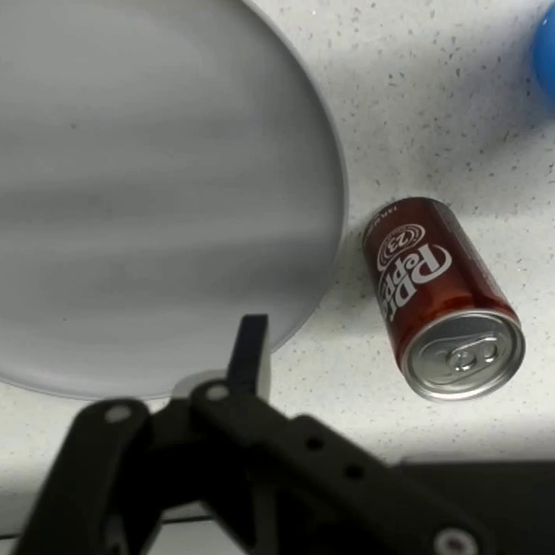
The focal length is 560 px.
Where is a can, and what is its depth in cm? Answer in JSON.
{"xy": [449, 314], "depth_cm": 23.4}
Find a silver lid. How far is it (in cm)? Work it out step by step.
Position in the image: (462, 357)
Edge pixels: (403, 372), (524, 338)
Apparent span = sqrt((524 - 403)^2 + (372 - 338)^2) = 126 px
Physical span ≈ 5.4 cm
Distance from the camera = focal length * physical span / apparent span = 560 * 5.4 / 126 = 24.0 cm
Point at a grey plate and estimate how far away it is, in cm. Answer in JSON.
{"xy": [82, 195], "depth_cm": 29.4}
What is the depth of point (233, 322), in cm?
34.7
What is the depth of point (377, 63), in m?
0.272
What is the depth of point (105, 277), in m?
0.323
